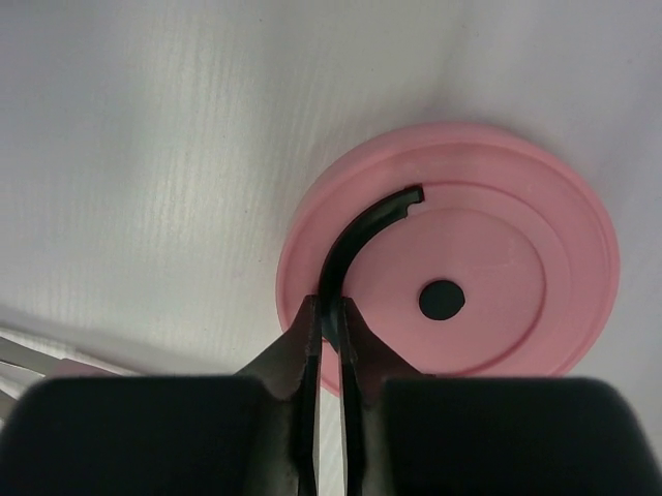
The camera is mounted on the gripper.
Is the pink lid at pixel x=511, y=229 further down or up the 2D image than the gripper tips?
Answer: up
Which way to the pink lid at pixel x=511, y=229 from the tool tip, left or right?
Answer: right
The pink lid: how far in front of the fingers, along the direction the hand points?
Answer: about 0.021 m
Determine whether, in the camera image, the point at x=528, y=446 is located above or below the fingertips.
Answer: below
